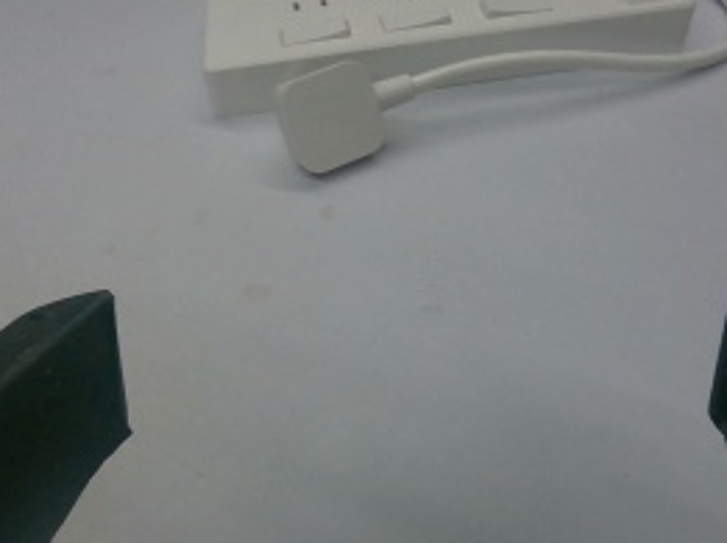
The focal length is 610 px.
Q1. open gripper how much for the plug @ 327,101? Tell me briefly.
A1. Best guess: 3.8 cm.

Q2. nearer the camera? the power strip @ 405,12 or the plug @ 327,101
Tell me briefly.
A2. Closer: the plug

